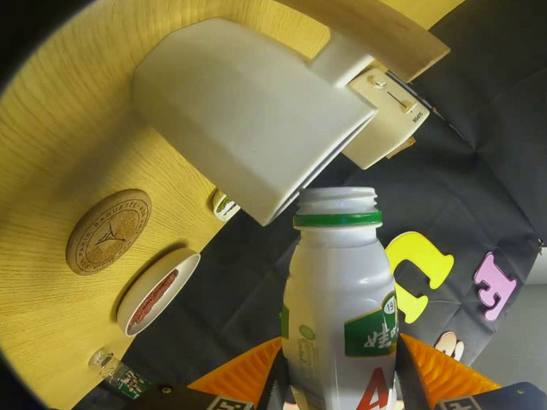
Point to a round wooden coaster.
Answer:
(108,232)

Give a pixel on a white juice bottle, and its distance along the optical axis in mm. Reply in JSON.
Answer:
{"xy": [339, 314], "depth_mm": 90}

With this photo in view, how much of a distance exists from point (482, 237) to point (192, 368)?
1.35 metres

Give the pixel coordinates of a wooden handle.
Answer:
(353, 19)

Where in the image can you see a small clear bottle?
(116, 375)

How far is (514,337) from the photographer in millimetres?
1018

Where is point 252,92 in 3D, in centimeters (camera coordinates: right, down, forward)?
(-1.0, -4.3, 8.0)

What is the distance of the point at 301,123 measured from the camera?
0.08 metres

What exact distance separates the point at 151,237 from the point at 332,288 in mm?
237

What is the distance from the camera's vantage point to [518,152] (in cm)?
76.4

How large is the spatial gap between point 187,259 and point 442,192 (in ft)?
3.28

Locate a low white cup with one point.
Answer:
(156, 291)

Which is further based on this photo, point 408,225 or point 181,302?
point 408,225

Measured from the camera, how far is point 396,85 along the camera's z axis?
430 mm

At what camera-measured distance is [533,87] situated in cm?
50.6

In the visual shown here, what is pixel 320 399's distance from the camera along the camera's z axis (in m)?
0.09

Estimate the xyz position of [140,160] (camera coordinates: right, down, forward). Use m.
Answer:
(-0.092, -0.036, 0.158)

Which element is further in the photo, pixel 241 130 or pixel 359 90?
pixel 359 90

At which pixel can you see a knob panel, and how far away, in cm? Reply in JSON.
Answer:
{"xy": [388, 115], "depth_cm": 41.8}

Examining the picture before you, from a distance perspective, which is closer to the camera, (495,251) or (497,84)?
(497,84)

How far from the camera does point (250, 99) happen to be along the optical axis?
81mm

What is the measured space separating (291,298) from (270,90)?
93 mm

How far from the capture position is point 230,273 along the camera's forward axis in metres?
0.74
